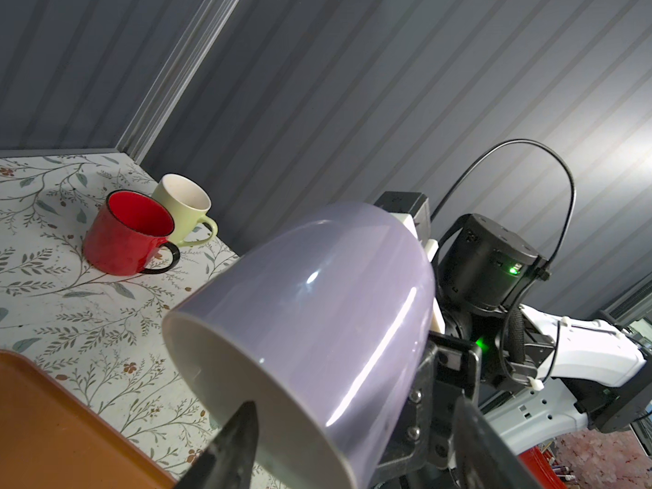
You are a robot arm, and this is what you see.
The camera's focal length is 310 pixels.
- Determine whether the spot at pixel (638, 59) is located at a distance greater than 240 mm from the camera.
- yes
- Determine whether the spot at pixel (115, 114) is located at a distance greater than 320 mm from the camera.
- yes
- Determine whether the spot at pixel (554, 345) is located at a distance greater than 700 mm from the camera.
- no
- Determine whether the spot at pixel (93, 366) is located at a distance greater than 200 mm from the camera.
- yes
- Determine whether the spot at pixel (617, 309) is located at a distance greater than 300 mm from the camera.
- yes
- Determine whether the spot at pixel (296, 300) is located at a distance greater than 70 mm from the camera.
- yes
